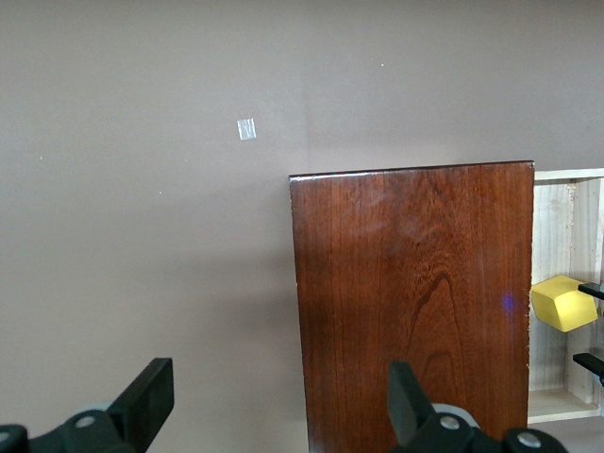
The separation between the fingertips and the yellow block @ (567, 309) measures 44 cm.
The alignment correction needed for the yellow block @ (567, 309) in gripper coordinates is 34 cm right and 6 cm down.
